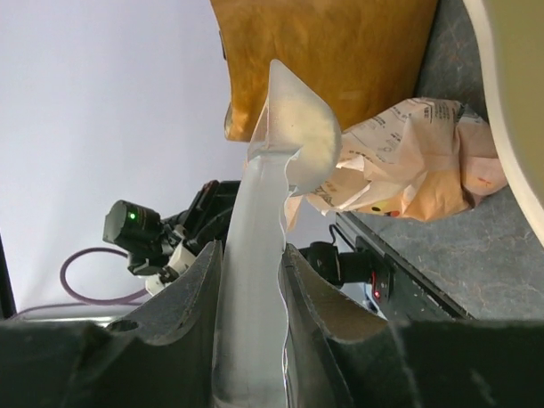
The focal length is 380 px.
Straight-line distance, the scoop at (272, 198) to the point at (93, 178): 0.967 metres.
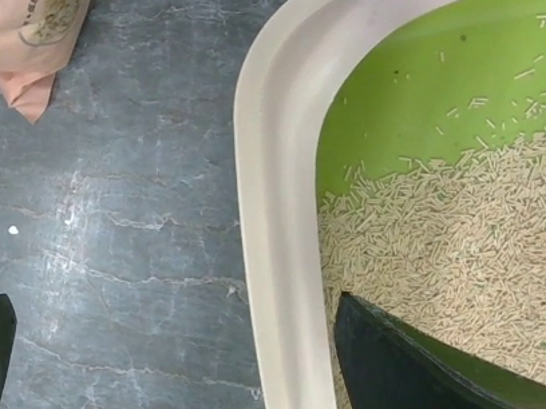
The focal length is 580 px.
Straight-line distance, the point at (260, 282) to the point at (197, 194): 0.103 metres.
